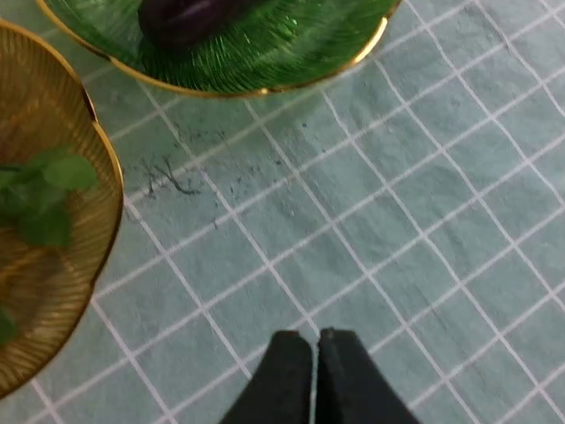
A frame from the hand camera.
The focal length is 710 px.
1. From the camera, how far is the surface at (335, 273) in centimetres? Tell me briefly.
The estimated depth of the surface at (335, 273) from the camera is 43.2 centimetres.
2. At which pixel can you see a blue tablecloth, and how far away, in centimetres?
(502, 191), 46.6 centimetres
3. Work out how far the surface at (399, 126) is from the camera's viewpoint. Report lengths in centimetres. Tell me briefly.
The distance from the camera to the surface at (399, 126) is 46.9 centimetres.
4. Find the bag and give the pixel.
I don't see the bag anywhere in the frame.
